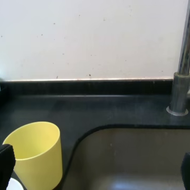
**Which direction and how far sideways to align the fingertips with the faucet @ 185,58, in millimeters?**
157 mm to the right.

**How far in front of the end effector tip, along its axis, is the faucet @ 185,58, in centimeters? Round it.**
About 27 cm.

